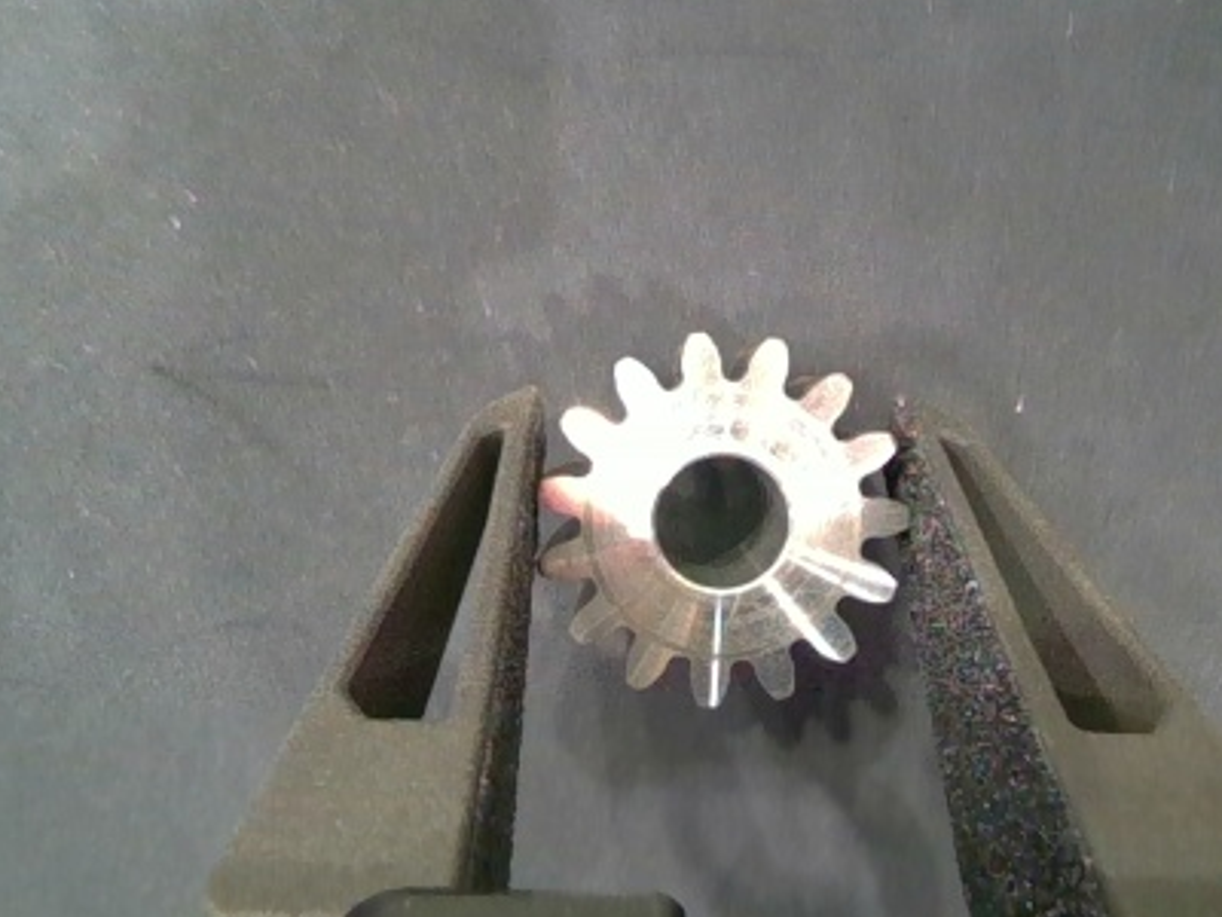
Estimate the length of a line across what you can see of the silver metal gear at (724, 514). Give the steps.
Physical size ≈ 4.0 cm
Edges: (724, 368), (724, 698)
Size in the image = 698 - 368 = 330 px
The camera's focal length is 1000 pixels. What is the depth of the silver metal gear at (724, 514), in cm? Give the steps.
Distance = focal length × physical size / size in the image = 1000 × 4.0 / 330 = 12.1 cm
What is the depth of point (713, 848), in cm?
15.4
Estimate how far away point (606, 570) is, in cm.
11.7
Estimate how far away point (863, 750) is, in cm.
15.4
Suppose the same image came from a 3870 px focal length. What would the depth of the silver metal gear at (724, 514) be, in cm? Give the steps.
Distance = focal length × physical size / size in the image = 3870 × 4.0 / 330 = 46.9 cm
